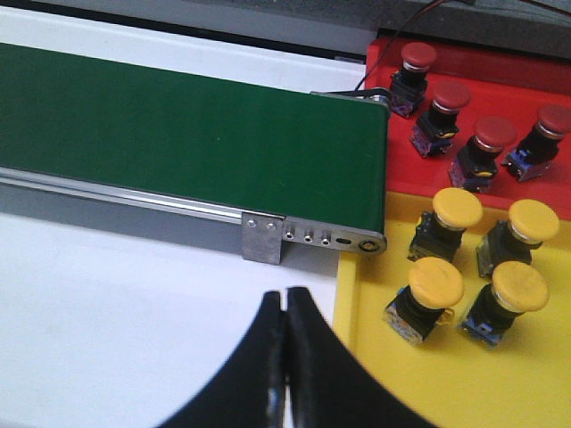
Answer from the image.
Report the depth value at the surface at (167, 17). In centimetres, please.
roughly 59.4 centimeters
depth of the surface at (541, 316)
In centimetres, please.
roughly 37.6 centimeters
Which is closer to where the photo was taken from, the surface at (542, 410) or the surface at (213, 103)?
the surface at (542, 410)
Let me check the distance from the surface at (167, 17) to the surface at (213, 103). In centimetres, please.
roughly 26.0 centimeters
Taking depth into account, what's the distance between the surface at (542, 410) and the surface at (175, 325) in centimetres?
roughly 28.5 centimeters
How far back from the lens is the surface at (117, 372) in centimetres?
roughly 33.0 centimeters
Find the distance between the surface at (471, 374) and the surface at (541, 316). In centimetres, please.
roughly 8.9 centimeters
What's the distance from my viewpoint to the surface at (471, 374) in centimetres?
roughly 34.1 centimeters
